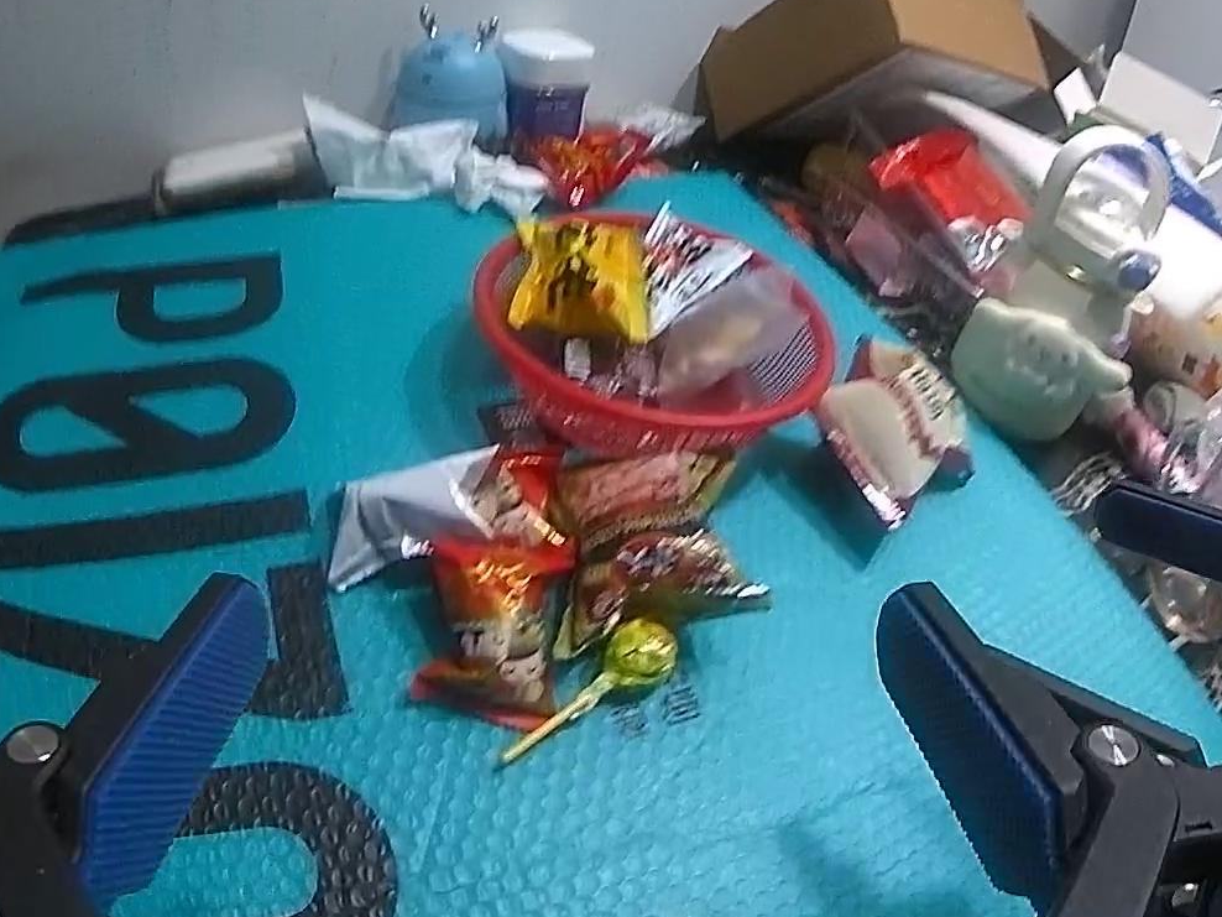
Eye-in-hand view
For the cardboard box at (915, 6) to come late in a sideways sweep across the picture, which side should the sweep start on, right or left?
Left.
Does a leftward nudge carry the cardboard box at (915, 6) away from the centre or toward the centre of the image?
Toward the centre.
